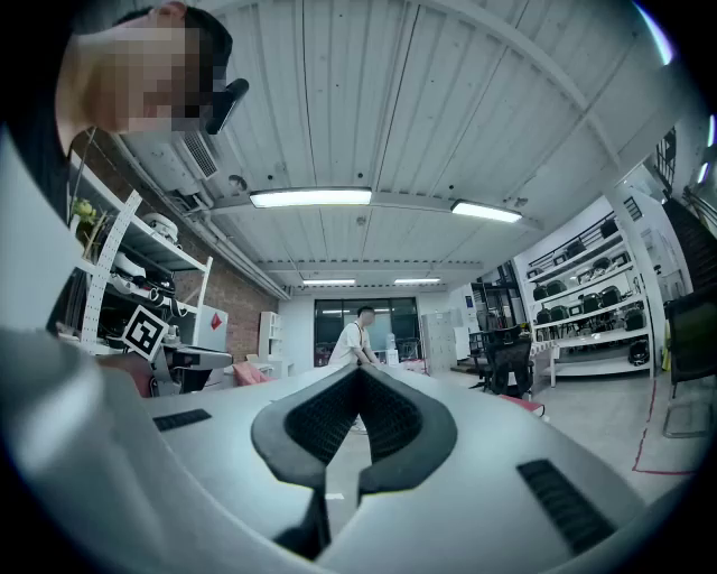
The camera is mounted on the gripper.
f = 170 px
The scene depth at the spot at 385,278 is 16.5 ft.
Of the two, the spot at 204,308 and the spot at 382,316, the one nearest the camera is the spot at 204,308.
Relative to the camera, the spot at 310,213 sits at a depth of 7.6 ft.
As the crow flies, the spot at 495,299 to the spot at 385,278 is 14.1 ft.
Judging by eye, the spot at 495,299 is 17.3 ft from the camera.
The range from the camera to the spot at 324,177 is 5.8 ft.
The spot at 509,201 has a depth from the camera of 6.4 ft.
